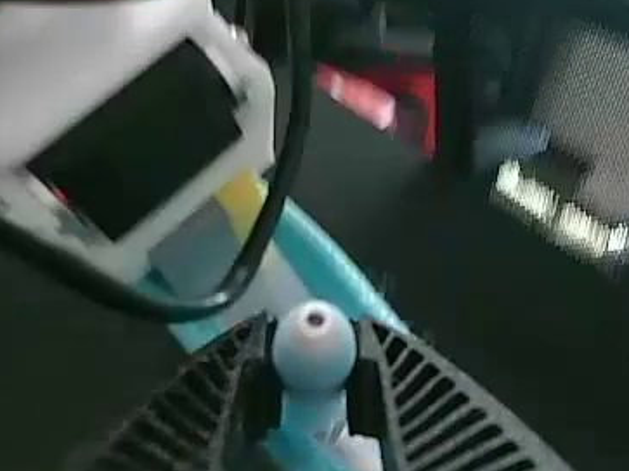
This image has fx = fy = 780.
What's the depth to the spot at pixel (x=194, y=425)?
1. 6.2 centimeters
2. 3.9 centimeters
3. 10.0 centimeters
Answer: 3
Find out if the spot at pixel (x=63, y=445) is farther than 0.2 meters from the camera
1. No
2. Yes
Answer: 2
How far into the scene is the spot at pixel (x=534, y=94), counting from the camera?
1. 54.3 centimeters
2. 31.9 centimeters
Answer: 1
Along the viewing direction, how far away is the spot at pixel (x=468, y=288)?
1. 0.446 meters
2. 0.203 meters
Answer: 1
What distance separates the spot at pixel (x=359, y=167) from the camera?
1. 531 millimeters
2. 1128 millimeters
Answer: 1
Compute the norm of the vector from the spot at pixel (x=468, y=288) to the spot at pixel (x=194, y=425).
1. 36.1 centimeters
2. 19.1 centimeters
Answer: 1
